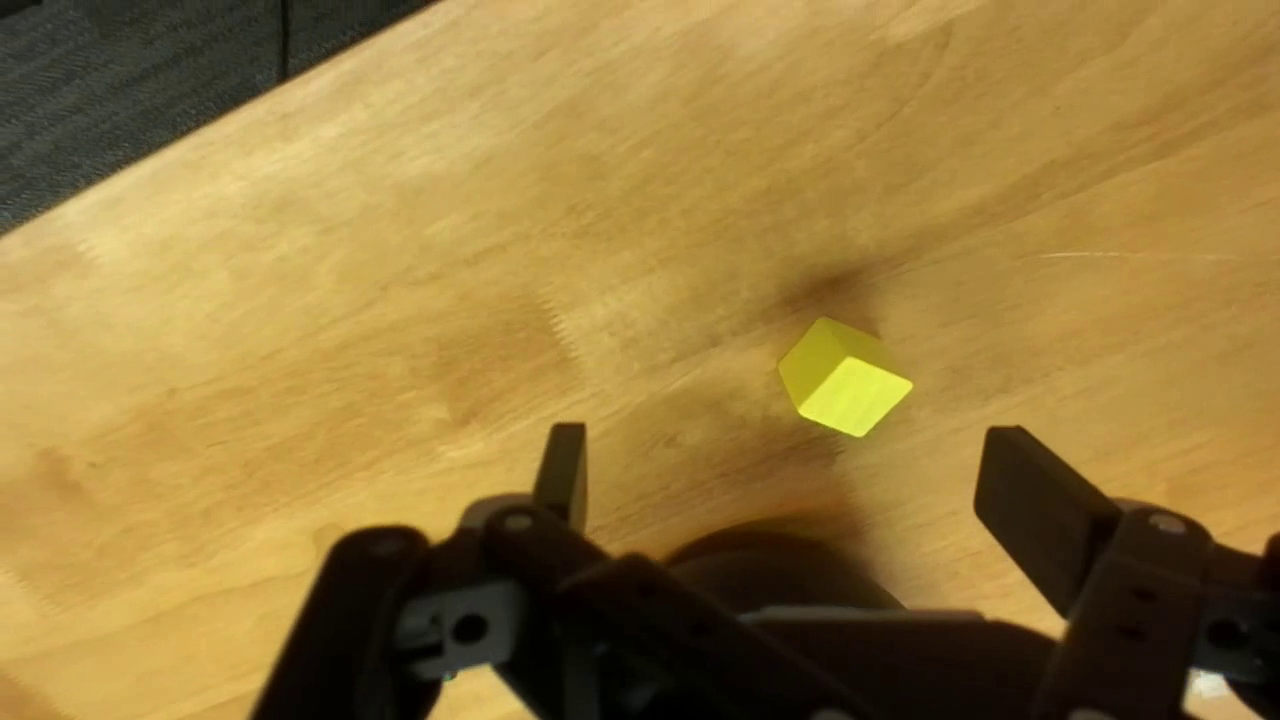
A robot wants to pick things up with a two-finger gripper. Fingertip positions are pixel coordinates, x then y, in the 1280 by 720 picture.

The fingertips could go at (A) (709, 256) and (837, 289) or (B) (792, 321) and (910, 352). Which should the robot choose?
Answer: B

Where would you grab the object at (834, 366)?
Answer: [[766, 404], [906, 323]]

